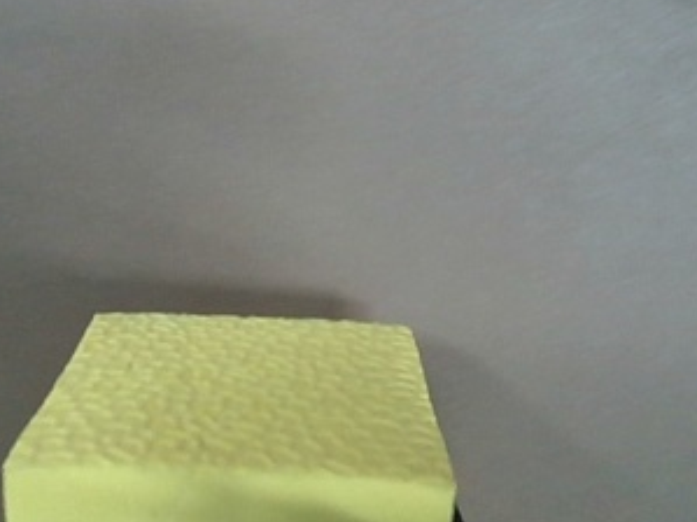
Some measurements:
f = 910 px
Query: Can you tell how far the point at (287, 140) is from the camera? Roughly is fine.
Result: 19 cm
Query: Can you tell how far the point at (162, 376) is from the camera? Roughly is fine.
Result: 14 cm
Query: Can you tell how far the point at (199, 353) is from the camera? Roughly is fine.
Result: 15 cm
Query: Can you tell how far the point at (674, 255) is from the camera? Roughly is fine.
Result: 19 cm
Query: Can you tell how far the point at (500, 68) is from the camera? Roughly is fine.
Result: 18 cm
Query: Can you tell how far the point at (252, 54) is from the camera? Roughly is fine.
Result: 18 cm
